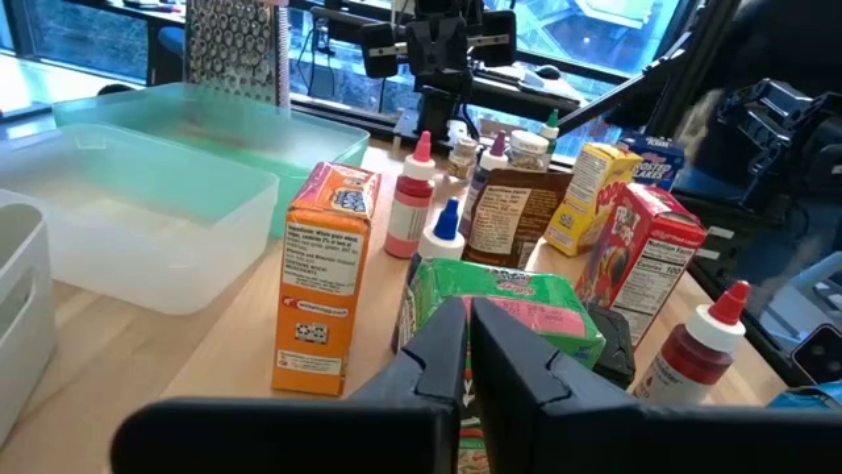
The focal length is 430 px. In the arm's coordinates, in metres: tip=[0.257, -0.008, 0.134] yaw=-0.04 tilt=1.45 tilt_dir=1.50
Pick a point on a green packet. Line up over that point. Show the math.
Green packet: at (536, 296)
Going straight down, the gripper lands: below the picture
Gap right in the picture ≈ 0.040 m
Gap up in the picture ≈ 0.053 m
Picture right, in the arm's axes = (cos(yaw), sin(yaw)) = (cos(-0.04), sin(-0.04)) = (0.999, -0.040)
Picture up, in the arm's axes = (-sin(yaw), cos(yaw)) = (0.040, 0.999)
Move = gap right · picture right + gap up · picture up = 0.040 · (0.999, -0.040) + 0.053 · (0.040, 0.999) = (0.042, 0.051) m
New position = tip + move = (0.257, -0.008) + (0.042, 0.051) = (0.299, 0.043) m
Distance to move = √(0.042² + 0.051²) = 0.066 m
Lined up before moving (within 0.02 m)? 0.066 ≥ 0.02, so no
